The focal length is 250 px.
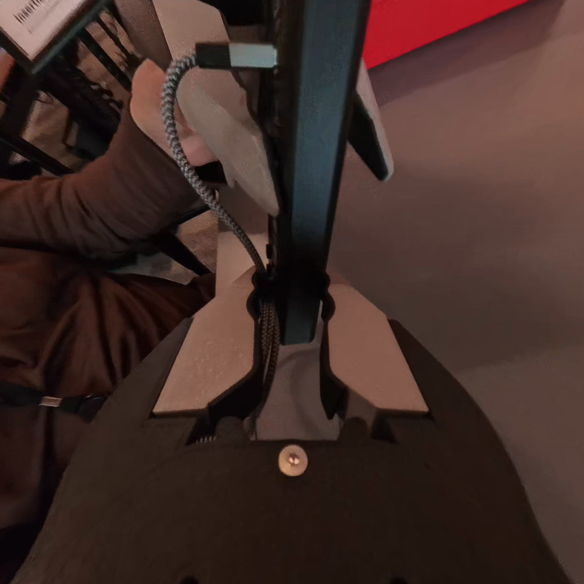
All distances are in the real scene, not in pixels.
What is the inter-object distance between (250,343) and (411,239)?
170mm

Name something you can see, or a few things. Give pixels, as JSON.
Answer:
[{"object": "cable", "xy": [268, 328]}]

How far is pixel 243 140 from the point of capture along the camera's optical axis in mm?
88

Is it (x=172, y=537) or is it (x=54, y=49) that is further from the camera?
(x=54, y=49)

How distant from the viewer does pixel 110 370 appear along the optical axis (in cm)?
28.0

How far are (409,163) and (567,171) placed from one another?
0.340 ft

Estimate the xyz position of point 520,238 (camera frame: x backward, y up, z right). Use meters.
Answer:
(-0.170, 0.037, 0.158)

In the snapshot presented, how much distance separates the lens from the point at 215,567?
0.123 feet

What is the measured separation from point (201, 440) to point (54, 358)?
0.321 meters

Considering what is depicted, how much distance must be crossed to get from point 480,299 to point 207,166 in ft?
0.709

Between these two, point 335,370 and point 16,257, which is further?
point 16,257

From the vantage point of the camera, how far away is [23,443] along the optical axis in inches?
9.44

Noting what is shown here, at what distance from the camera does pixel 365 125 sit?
10.0 cm

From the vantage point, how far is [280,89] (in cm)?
7.5

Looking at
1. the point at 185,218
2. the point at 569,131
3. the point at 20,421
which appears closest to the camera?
the point at 569,131

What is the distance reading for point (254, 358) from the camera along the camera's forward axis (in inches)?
3.04

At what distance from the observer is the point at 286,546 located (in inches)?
1.55

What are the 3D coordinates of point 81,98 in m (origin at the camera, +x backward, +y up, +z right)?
(-1.597, 1.260, -1.375)
